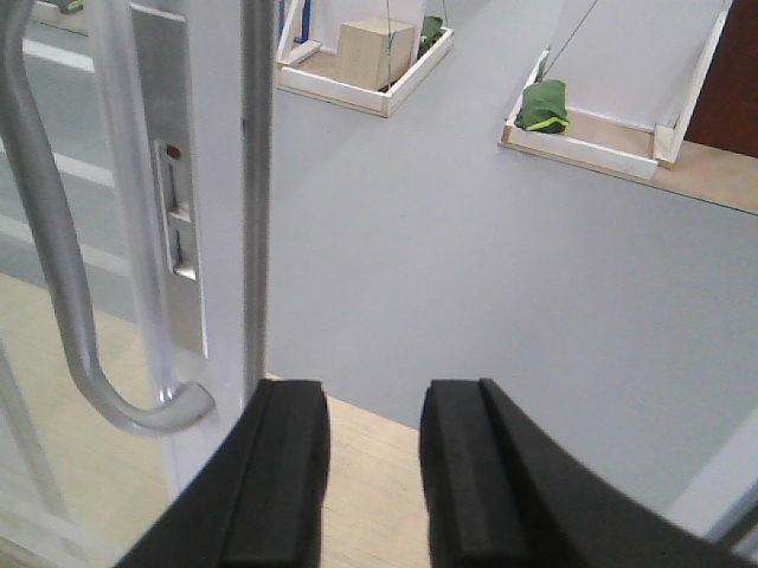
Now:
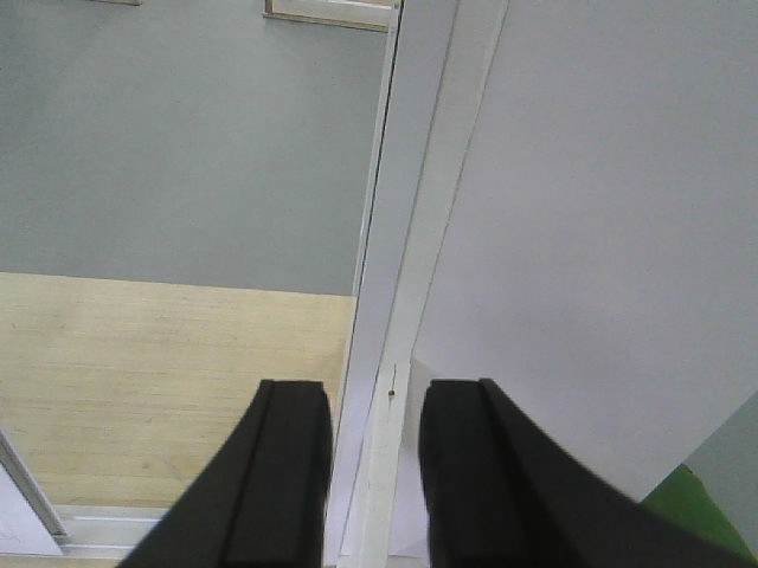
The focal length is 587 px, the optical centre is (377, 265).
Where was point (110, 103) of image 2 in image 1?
[343, 206]
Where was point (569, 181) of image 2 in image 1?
out of view
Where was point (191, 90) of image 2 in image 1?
[417, 207]
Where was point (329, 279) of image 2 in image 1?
hidden
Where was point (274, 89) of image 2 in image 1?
[495, 220]
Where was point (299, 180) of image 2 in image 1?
[503, 323]
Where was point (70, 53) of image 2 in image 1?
[320, 153]
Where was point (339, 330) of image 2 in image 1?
hidden
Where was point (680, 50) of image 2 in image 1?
out of view
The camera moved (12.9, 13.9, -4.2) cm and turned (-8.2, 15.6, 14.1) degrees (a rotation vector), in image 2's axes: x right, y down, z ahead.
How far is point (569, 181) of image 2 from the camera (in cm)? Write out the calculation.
Match in image 1: out of view, so can't triangulate
Depth ≈ 45.6 cm
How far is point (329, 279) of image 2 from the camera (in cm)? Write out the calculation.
Match in image 1: hidden, so can't triangulate
Depth ≈ 147.1 cm
